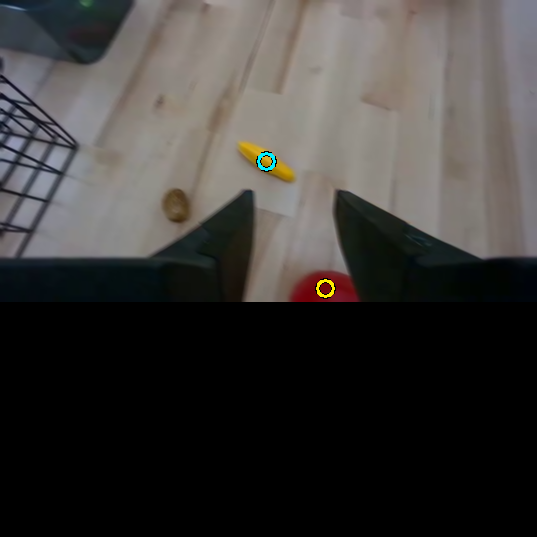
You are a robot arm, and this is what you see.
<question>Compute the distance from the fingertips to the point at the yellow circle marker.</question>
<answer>I estimate 12.1 cm.</answer>
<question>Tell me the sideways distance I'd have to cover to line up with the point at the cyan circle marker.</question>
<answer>1.5 cm to the left.</answer>
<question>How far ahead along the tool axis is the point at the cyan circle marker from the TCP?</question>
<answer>About 14.5 cm.</answer>
